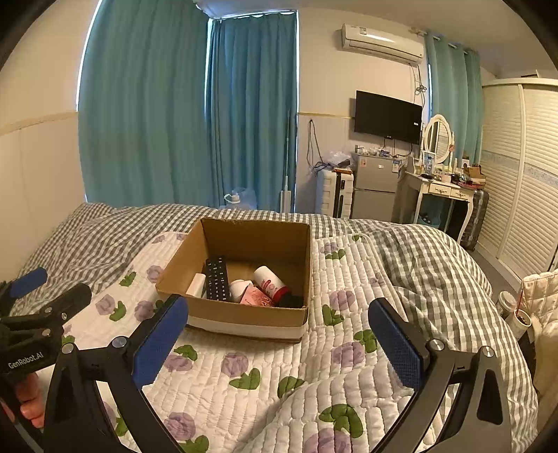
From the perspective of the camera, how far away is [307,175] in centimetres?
219.0

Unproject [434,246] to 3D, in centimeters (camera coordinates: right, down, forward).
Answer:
(30.2, 3.6, 33.9)

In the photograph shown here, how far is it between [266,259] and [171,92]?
1.613 meters

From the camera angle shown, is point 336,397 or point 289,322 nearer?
point 336,397

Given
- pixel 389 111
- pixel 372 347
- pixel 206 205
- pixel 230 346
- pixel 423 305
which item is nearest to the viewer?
pixel 372 347

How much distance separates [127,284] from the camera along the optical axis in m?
0.358

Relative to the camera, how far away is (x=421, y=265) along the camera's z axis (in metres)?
0.320

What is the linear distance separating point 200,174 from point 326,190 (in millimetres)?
1234

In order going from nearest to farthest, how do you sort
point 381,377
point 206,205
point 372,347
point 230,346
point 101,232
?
point 381,377 → point 372,347 → point 230,346 → point 101,232 → point 206,205

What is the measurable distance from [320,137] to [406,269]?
195.2 centimetres

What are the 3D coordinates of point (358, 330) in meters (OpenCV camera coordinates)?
(0.111, 0.145, 0.264)

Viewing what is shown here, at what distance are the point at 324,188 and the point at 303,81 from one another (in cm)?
116.0

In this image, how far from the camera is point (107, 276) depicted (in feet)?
1.079

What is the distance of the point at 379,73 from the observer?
5.339 ft

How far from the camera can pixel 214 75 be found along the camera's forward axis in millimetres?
1845

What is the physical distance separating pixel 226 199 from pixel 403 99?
2.027 m

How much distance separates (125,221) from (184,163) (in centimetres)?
135.1

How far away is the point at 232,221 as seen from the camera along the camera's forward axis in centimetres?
41.4

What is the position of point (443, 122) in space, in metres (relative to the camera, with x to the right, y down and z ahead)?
(1.723, -1.113, 1.589)

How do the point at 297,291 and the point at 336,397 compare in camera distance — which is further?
the point at 297,291

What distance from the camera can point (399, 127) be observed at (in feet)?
5.804

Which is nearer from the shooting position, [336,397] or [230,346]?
[336,397]

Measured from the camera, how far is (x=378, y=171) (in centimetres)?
169.6
